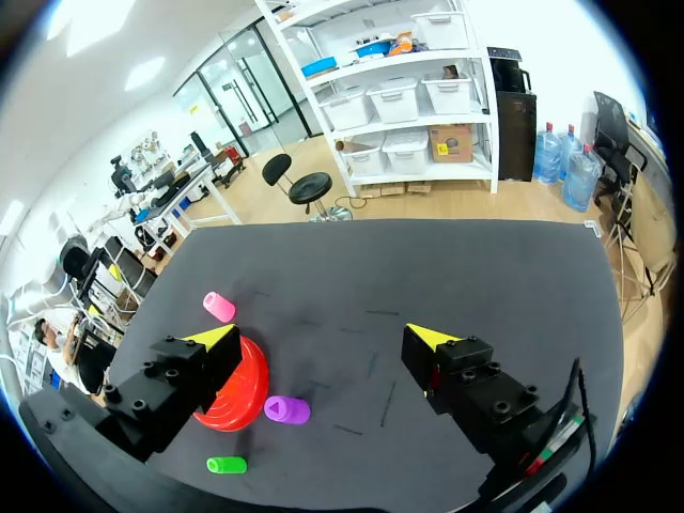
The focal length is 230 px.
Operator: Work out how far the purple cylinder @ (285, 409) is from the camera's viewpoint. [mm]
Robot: about 195 mm
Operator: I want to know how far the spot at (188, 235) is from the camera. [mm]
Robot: about 750 mm
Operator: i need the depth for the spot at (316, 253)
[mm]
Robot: about 416 mm
